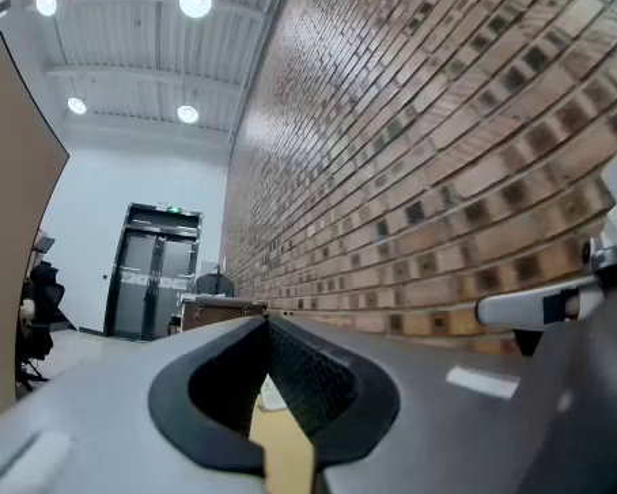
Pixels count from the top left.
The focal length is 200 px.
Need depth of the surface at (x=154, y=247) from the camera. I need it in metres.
3.68 m
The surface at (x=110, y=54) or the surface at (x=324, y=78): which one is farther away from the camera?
The surface at (x=110, y=54)
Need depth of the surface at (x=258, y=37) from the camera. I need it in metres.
2.46 m
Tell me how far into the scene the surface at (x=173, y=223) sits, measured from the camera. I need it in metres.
3.99 m
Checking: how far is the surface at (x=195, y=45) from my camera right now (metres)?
2.49 m
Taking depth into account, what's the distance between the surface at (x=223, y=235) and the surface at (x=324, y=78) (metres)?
3.64 m
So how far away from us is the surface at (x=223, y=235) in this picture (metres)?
3.91 m
